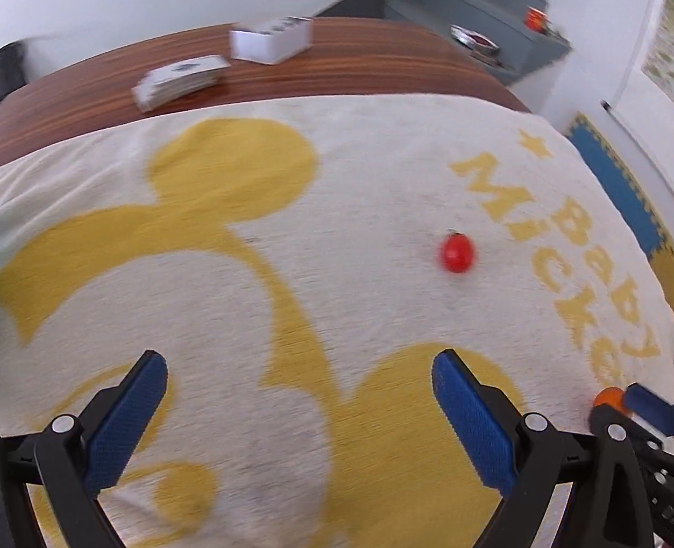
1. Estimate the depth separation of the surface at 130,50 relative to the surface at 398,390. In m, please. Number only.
0.243
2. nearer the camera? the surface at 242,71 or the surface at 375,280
surface at 375,280
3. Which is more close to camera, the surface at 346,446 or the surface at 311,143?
surface at 346,446
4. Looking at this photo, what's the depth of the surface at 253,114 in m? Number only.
0.307
